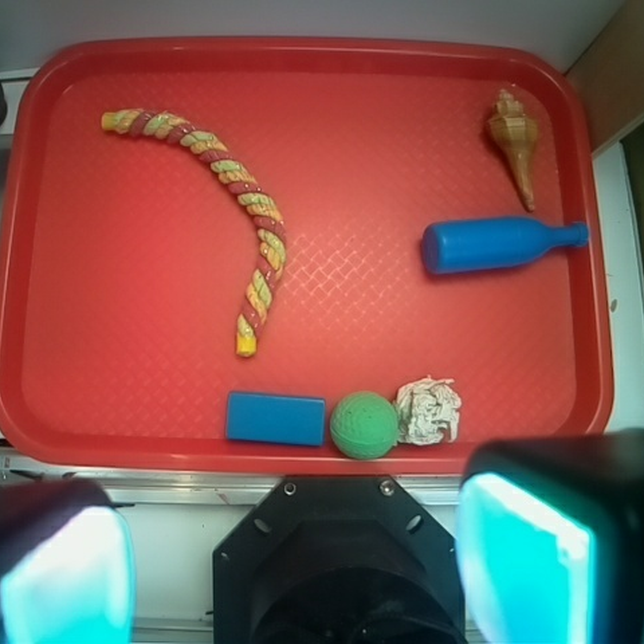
Please give distance of the red tray at x=294, y=55 from the seashell at x=517, y=141. approximately 169 mm
The blue bottle: how wide? approximately 33 mm
I need the length of the blue bottle. approximately 117 mm
